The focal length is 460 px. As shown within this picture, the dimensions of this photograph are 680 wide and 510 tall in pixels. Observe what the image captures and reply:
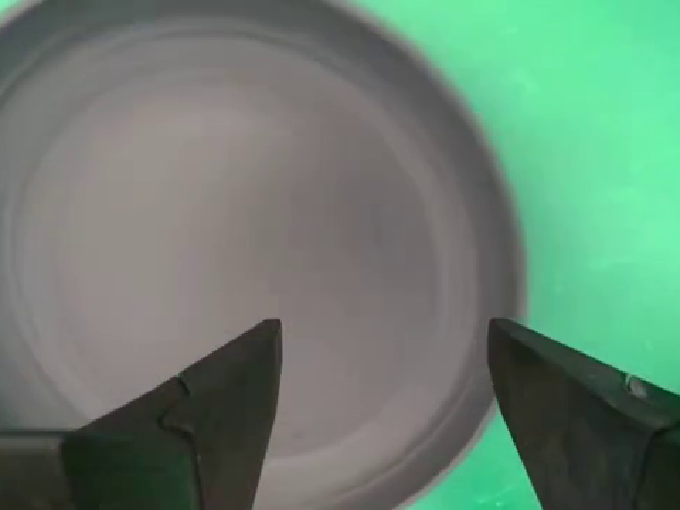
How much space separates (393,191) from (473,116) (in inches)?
1.32

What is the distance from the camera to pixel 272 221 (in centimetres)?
15.8

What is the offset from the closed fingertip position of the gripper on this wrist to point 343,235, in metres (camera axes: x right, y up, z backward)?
(-0.009, 0.026, -0.048)

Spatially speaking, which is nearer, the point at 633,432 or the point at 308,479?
the point at 633,432

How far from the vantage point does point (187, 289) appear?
16.6 centimetres

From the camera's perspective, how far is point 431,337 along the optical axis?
0.164 meters

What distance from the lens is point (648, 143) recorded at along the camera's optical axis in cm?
14.4

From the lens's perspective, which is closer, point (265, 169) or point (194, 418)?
point (194, 418)

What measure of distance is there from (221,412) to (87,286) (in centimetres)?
12.9

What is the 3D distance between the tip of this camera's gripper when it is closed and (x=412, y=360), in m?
0.063

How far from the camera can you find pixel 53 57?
143 mm

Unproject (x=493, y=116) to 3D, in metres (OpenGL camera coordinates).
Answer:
(0.048, 0.044, -0.145)

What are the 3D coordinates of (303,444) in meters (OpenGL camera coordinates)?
(-0.014, -0.073, -0.177)

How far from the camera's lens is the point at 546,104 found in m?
0.143

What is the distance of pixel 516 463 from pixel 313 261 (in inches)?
4.48

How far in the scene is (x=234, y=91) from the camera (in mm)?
147

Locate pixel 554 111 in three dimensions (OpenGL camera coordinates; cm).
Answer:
(6.7, 4.5, -14.4)

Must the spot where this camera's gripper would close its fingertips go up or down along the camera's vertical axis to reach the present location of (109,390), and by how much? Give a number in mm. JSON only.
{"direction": "down", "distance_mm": 35}

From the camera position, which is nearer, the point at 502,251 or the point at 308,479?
the point at 502,251

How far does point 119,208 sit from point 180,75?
0.167ft

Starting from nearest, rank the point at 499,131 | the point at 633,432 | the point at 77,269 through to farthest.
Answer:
the point at 633,432 < the point at 499,131 < the point at 77,269

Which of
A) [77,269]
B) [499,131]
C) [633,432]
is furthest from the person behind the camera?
[77,269]

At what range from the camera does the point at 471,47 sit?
0.460 ft

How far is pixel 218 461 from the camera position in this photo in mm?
67

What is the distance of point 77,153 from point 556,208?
0.163 meters

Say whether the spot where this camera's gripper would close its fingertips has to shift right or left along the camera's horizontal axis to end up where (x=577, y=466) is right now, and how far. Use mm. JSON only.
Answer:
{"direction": "right", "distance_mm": 28}
